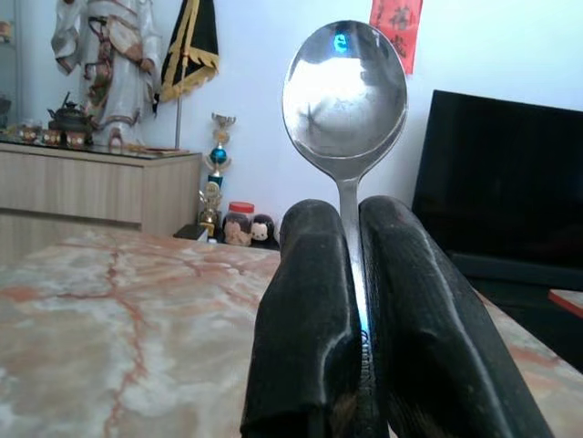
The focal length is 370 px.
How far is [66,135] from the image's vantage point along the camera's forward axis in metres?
0.968

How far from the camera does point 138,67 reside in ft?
4.064

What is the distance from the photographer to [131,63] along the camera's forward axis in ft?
4.002

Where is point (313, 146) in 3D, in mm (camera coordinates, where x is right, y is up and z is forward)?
(8, 22, 120)

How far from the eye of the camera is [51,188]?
950 millimetres

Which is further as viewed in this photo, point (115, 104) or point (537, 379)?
point (115, 104)

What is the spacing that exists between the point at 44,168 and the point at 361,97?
105.2 cm

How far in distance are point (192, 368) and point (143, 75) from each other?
1.155 metres

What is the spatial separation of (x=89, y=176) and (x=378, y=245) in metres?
1.024

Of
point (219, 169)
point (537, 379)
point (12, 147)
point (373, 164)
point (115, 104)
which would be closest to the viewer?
point (373, 164)

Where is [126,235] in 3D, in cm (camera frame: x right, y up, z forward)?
(-37.4, -4.8, 83.2)

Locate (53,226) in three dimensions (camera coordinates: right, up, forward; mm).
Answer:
(-636, -32, 978)

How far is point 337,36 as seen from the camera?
0.121 meters

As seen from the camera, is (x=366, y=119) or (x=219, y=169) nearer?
(x=366, y=119)

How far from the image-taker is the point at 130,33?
3.947 ft

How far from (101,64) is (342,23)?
1.323 m

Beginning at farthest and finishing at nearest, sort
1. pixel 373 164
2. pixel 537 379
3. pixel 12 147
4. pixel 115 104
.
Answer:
pixel 115 104 → pixel 12 147 → pixel 537 379 → pixel 373 164

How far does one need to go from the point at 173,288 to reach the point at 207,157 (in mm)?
1002

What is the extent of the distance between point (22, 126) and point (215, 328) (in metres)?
0.872

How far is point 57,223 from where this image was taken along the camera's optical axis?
97.6 cm

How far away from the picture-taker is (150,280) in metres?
0.616

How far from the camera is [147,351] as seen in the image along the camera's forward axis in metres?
0.418

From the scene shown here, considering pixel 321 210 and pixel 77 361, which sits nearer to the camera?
pixel 321 210
